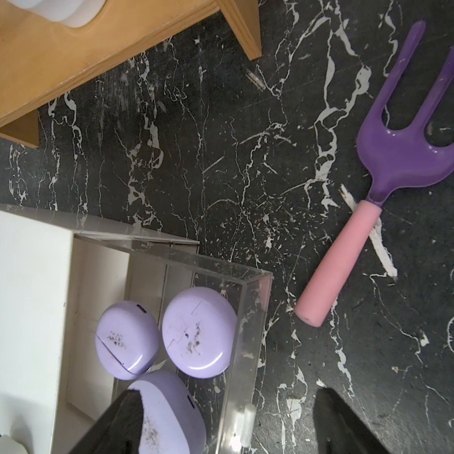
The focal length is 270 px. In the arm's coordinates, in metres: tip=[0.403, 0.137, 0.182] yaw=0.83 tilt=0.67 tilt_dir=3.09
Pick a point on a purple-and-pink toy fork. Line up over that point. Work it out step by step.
Purple-and-pink toy fork: at (404, 163)
Spot straight below the gripper: (308, 319)
Offset right in the image ≈ 0.069 m
Offset up in the image ≈ 0.113 m
Image right, in the arm's axes = (cos(yaw), sin(yaw)) = (cos(0.83), sin(0.83)) = (0.675, 0.738)
Image up, in the arm's axes = (-sin(yaw), cos(yaw)) = (-0.738, 0.675)
Move = offset right × image right + offset up × image up = 0.069 × (0.675, 0.738) + 0.113 × (-0.738, 0.675) = (-0.037, 0.127) m
New position = tip + move = (0.403, 0.137) + (-0.037, 0.127) = (0.366, 0.264) m
Length of the move = √((-0.037)² + 0.127²) = 0.132 m
Already lined up (within 0.02 m)? 0.132 ≥ 0.02, so no
